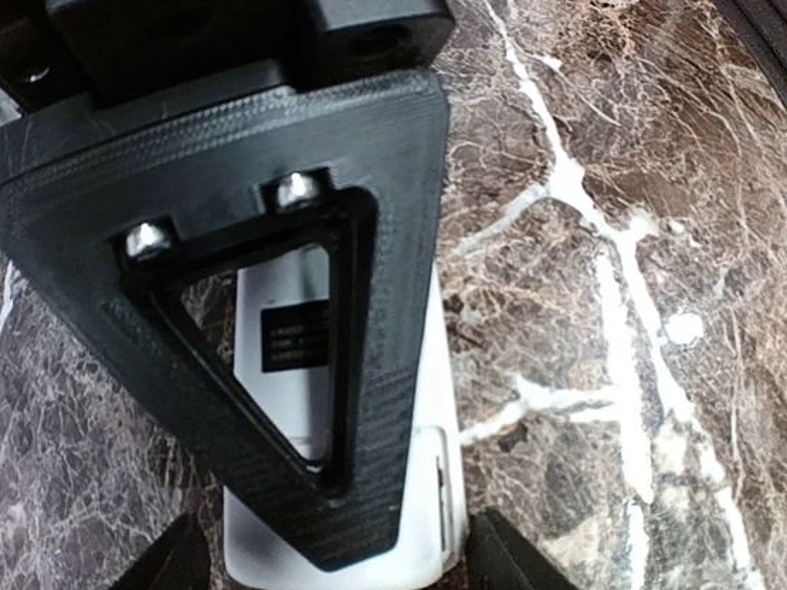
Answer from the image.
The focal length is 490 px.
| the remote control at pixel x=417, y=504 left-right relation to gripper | Right. |
